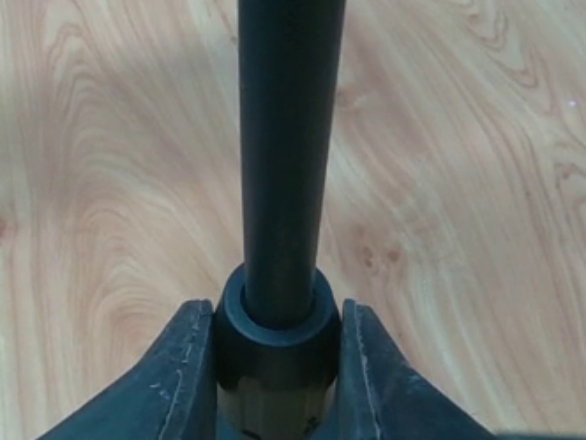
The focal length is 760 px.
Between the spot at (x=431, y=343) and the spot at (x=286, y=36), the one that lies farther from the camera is the spot at (x=431, y=343).
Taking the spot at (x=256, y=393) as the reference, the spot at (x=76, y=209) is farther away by 24.4 cm.
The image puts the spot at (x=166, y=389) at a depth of 9.7 cm.
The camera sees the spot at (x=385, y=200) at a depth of 34.2 cm.
